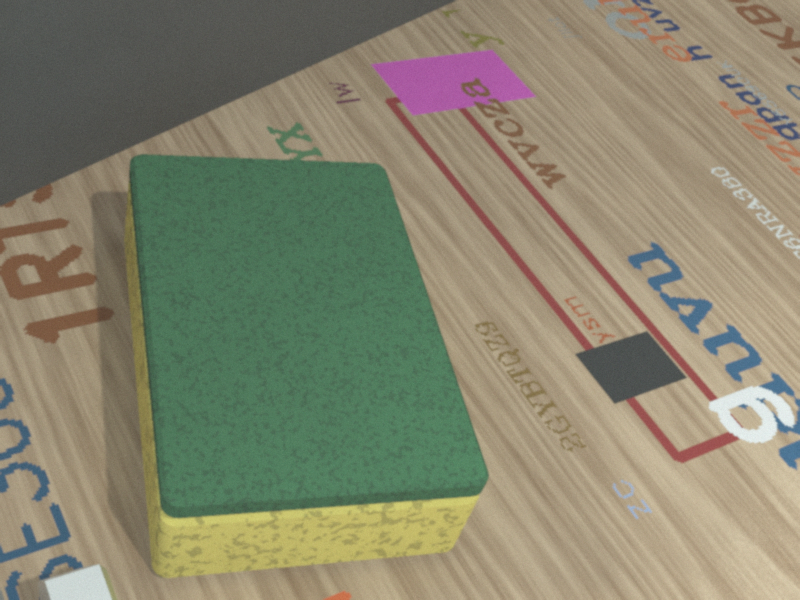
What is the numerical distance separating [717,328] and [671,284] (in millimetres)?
20

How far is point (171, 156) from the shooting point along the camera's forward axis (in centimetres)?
26.8

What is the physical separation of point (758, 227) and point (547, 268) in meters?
0.091

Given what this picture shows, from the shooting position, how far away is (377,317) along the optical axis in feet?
0.805

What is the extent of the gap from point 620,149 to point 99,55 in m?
0.187

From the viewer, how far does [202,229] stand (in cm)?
25.2

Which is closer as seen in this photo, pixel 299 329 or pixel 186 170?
pixel 299 329

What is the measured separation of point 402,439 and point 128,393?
0.236ft

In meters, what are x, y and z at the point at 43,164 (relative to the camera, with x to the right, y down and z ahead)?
(-0.098, -0.037, 0.287)

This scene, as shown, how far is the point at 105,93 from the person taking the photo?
28.9 cm

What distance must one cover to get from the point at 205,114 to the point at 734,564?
0.671 ft

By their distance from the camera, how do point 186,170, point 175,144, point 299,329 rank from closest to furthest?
1. point 299,329
2. point 186,170
3. point 175,144

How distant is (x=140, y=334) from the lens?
239 mm

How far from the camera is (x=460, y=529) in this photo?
0.233m

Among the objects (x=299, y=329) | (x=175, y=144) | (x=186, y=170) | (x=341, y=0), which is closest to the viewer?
(x=299, y=329)

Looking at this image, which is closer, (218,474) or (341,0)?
(218,474)

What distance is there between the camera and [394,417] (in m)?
0.226

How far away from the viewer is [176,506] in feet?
0.653

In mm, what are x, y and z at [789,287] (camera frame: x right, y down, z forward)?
(128, -4, 342)

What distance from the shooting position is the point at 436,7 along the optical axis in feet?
1.353

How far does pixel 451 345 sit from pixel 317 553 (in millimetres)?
82

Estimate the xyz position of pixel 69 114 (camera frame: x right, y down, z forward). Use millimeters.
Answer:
(-89, -50, 283)
